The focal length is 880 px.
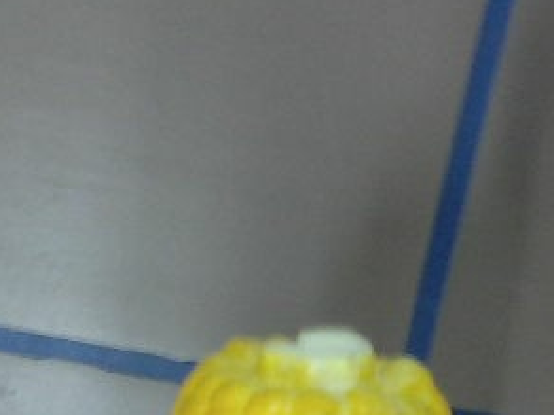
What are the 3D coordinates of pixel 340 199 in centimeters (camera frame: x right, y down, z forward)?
(2.4, -0.3, 33.8)

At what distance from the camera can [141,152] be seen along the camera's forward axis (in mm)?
336

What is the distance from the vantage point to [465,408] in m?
0.34

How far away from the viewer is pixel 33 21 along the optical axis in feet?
1.09

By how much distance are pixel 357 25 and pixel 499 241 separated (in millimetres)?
97

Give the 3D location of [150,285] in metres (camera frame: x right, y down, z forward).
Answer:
(-0.049, 0.030, 0.338)

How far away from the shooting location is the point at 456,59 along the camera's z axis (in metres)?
0.34

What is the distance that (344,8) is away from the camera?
0.33 metres

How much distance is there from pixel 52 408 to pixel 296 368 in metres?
0.23

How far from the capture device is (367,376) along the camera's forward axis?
0.14 m

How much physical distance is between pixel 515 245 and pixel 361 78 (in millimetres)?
86

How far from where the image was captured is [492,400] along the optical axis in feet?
1.13

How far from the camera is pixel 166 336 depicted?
13.37 inches

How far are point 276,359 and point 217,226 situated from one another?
0.20 m

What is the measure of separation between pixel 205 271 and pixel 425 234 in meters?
0.09

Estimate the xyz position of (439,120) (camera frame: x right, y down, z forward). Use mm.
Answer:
(60, -32, 337)

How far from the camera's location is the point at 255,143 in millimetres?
336

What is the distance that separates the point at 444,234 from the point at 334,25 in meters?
0.09
